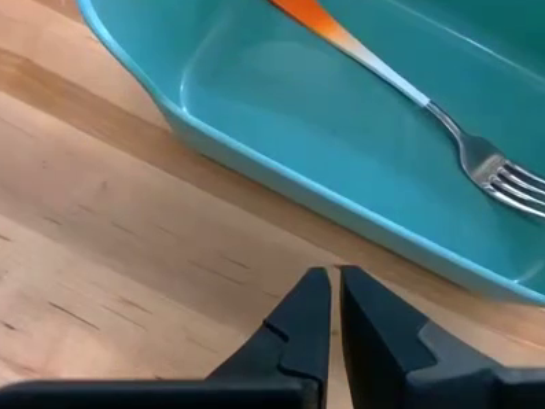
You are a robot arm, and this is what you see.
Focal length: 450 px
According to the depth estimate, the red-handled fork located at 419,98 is 19.8 centimetres from the camera.
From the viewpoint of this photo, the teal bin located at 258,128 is 19.0 centimetres away.
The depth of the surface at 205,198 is 18.1 centimetres.
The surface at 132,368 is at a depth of 16.0 centimetres.
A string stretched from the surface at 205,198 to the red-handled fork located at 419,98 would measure 10.6 centimetres.
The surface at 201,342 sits 16.4 centimetres from the camera.
